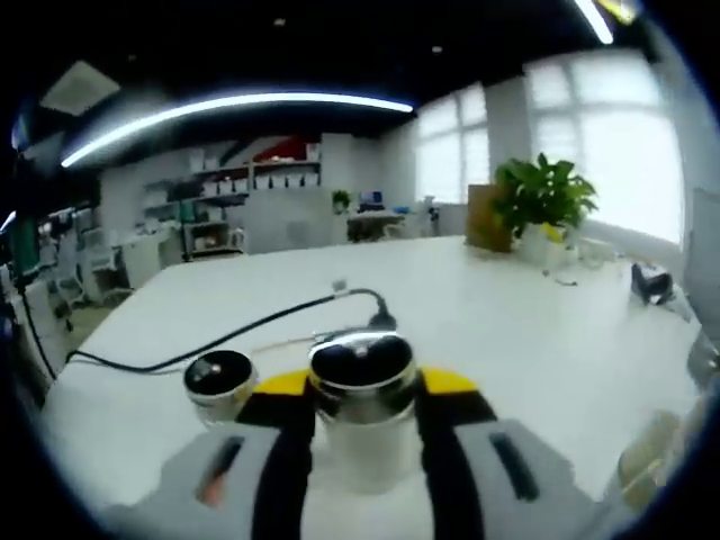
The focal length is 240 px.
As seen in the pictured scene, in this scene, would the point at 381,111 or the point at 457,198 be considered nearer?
the point at 457,198

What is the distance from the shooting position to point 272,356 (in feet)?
0.801

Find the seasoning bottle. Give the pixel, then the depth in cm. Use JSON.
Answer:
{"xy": [360, 388], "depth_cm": 7.7}

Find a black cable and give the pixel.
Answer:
(225,338)

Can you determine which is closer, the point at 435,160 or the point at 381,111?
the point at 435,160

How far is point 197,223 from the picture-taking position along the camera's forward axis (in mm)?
3760

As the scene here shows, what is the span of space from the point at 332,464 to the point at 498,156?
10.078 ft

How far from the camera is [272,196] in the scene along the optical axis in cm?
114.3

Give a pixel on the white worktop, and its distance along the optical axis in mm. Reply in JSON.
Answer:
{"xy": [529, 325], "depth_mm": 288}

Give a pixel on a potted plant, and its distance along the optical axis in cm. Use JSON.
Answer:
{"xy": [542, 203], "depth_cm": 55.8}

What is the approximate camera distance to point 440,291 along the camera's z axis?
0.434 metres

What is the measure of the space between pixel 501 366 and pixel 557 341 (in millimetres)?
119

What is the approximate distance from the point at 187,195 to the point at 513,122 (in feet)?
14.284

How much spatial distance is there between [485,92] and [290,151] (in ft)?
12.757

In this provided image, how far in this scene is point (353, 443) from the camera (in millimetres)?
86

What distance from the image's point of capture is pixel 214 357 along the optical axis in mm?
107

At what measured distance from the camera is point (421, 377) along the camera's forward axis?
3.82 inches

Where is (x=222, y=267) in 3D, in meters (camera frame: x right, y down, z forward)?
(-0.441, 0.000, 0.622)

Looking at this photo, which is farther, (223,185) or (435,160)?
(223,185)

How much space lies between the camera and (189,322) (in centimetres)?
29.6

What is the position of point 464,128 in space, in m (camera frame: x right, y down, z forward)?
(1.388, -1.967, 2.712)
